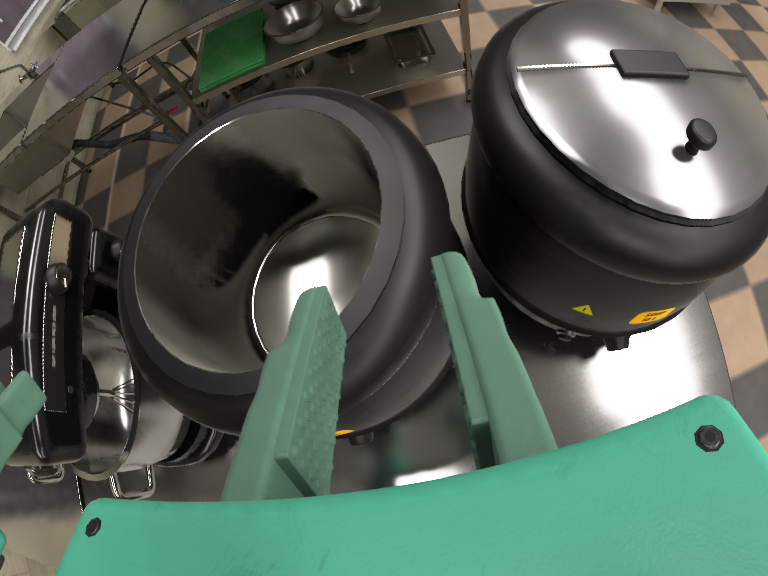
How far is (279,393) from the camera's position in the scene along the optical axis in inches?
3.46

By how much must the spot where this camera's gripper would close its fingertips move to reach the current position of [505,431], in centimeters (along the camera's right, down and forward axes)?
(2.0, 2.7, -8.4)

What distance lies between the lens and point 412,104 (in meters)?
1.689

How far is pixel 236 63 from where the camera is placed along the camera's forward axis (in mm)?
1243

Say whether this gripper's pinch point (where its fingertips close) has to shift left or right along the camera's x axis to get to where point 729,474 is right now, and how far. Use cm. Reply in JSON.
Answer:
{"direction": "right", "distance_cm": 3.9}

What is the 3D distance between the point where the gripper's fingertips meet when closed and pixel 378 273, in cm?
10.7

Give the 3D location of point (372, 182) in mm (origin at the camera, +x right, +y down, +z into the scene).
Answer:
(-11, -101, 372)

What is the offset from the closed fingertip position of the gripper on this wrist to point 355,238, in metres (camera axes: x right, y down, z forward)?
(-0.037, -0.060, 0.356)

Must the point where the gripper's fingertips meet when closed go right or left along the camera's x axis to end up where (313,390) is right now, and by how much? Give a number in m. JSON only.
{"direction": "left", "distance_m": 0.018}

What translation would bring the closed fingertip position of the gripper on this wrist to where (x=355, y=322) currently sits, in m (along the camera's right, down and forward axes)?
(-0.018, 0.024, 0.101)

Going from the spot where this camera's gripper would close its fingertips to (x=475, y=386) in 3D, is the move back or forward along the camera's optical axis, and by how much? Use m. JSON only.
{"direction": "back", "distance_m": 0.072}

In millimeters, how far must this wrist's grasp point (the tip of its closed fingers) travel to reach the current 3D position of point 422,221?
129

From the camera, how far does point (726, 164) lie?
0.211 metres

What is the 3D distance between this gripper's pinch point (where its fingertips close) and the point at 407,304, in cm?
11.0

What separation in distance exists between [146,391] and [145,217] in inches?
8.19

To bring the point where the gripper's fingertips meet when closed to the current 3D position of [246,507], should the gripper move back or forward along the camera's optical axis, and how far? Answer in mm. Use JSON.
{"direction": "back", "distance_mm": 98}

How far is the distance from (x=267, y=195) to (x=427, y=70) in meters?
1.327

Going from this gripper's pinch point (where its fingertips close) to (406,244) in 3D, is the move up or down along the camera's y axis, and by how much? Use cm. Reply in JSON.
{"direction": "up", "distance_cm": 2.6}

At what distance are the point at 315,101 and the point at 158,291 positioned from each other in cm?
22.0

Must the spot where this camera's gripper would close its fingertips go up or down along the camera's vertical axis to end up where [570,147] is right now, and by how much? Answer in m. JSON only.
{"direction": "up", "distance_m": 0.093}
